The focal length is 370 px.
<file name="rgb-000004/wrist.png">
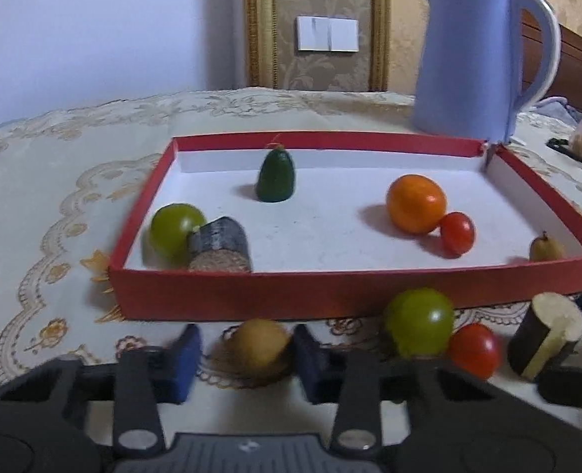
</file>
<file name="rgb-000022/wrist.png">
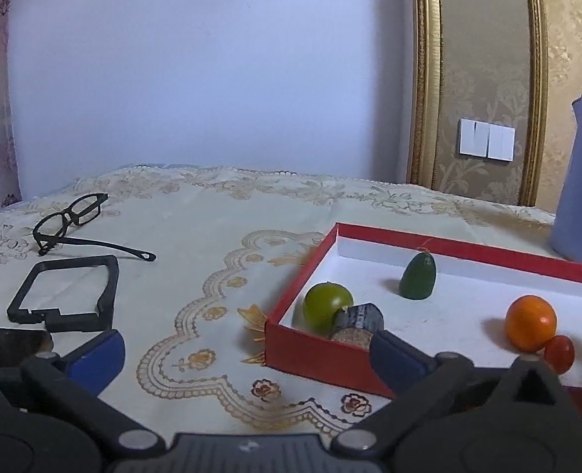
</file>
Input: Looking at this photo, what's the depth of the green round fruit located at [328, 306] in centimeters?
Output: ~24.5 cm
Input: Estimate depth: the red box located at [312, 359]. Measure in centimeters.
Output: ~20.6 cm
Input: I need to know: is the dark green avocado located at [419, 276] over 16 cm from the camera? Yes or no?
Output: yes
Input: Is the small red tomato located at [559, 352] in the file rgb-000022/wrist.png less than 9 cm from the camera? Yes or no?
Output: no
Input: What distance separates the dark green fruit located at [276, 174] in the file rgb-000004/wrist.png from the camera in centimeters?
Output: ~27.1 cm
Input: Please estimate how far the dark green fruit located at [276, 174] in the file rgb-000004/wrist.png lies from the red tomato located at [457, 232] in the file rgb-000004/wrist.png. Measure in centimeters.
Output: ~13.4 cm
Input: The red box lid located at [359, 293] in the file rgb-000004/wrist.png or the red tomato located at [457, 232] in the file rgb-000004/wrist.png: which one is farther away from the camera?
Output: the red tomato
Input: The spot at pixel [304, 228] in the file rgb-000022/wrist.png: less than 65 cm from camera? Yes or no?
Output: yes
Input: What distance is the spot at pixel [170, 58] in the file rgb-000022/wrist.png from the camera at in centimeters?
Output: ~90.1 cm
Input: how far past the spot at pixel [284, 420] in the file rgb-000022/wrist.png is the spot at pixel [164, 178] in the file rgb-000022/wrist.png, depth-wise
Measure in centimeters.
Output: ~47.0 cm
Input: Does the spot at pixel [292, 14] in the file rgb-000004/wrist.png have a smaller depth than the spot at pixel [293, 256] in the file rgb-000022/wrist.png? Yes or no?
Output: no
